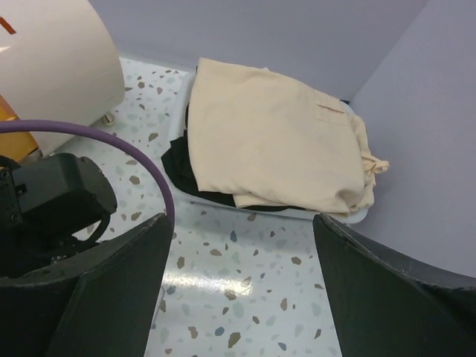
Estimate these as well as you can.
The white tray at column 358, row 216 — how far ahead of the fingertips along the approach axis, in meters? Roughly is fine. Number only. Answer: 0.18
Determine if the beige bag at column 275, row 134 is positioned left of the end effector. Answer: no
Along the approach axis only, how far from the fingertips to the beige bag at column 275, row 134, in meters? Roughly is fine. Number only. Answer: 0.26
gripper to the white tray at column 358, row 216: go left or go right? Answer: right
